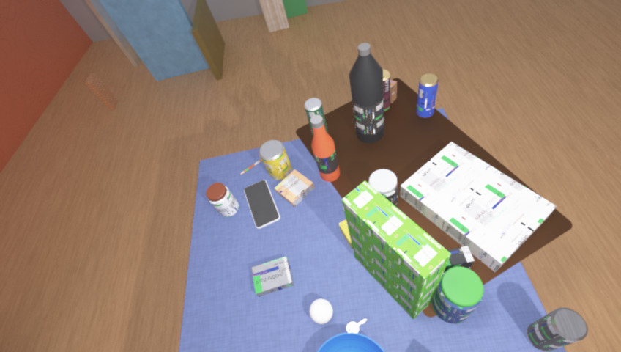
* **range to the box @ (x=272, y=276) (centimeters):** 82
* **the jar @ (x=222, y=199) camera depth (centimeters):** 90
* **line length the jar @ (x=222, y=199) to the box @ (x=272, y=276) (centimeters):** 25
* **the bottle @ (x=324, y=151) depth from viewpoint (centimeters):** 86
* **pixel (x=532, y=265) camera distance (centimeters):** 148
* **measured depth of pixel (x=352, y=309) (centimeters):** 76
* **farther from lens, pixel (x=261, y=313) or pixel (x=296, y=162):** pixel (x=296, y=162)
